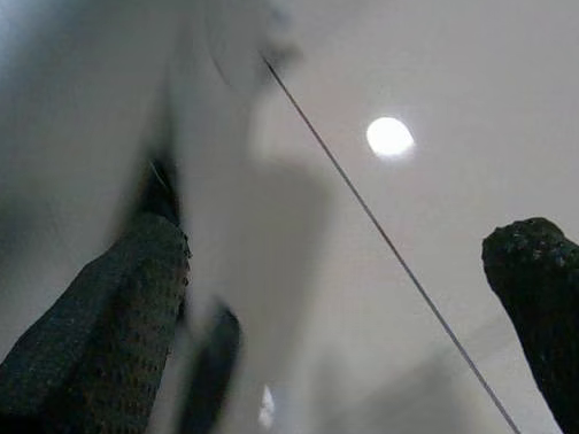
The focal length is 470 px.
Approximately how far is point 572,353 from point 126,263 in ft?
0.24

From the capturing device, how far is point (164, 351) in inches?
3.34

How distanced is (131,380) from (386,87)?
18.65 inches

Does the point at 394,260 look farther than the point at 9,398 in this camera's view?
Yes

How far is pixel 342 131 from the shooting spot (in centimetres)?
47.6

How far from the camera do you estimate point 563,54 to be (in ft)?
1.67

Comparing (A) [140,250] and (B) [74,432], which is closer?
(B) [74,432]

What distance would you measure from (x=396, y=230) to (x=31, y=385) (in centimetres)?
41.0

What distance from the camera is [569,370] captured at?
7.6cm

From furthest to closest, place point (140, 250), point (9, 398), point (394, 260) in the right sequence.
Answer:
point (394, 260), point (140, 250), point (9, 398)

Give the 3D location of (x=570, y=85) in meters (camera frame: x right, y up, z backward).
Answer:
(0.303, 0.142, -0.493)

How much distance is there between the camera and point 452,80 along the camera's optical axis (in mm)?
500

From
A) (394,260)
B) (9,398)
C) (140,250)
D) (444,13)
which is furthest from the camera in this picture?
(444,13)

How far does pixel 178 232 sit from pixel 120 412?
0.04 metres

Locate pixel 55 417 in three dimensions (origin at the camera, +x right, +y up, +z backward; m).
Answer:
(-0.028, -0.024, -0.057)

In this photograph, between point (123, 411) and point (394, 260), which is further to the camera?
point (394, 260)

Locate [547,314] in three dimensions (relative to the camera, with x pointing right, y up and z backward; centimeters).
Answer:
(4.5, -1.7, -8.0)

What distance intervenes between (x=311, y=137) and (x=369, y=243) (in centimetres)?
12.3

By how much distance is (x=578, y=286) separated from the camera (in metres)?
0.07

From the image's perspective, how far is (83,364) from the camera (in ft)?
0.20

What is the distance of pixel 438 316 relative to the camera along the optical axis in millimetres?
422

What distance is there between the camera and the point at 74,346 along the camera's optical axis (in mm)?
63

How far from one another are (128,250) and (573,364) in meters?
0.08
